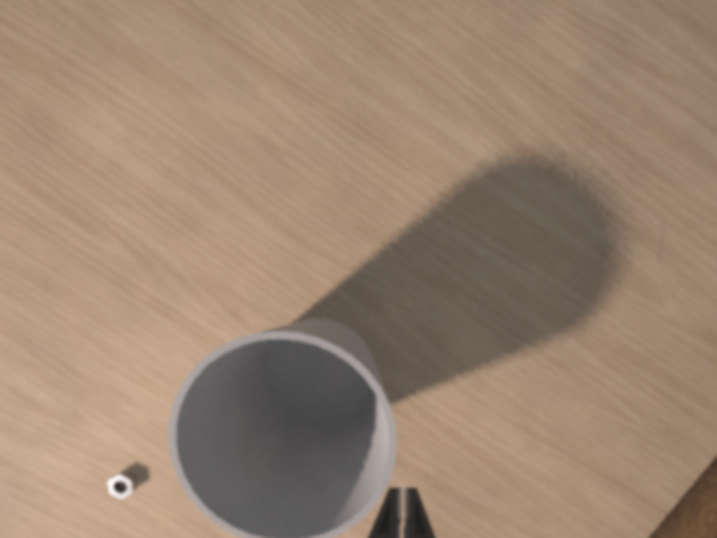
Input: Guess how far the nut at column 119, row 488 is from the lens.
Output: 0.311 m.
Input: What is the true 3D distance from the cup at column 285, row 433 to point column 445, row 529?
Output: 0.110 m.
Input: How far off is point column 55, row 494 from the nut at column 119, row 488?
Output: 0.040 m.
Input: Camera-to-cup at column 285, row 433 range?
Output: 0.282 m.
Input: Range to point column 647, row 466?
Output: 0.282 m.
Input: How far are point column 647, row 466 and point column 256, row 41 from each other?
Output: 0.312 m.
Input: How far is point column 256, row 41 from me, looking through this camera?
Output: 0.277 m.
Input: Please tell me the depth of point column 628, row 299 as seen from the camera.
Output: 0.272 m.
